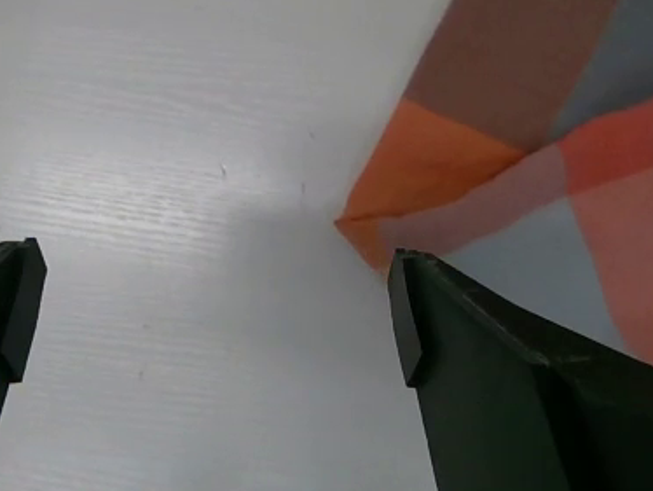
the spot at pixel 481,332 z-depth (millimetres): 105
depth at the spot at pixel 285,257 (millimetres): 375
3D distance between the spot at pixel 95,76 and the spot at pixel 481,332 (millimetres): 319
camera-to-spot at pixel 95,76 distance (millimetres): 365
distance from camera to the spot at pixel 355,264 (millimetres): 376
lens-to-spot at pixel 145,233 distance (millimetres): 373
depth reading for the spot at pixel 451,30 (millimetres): 366
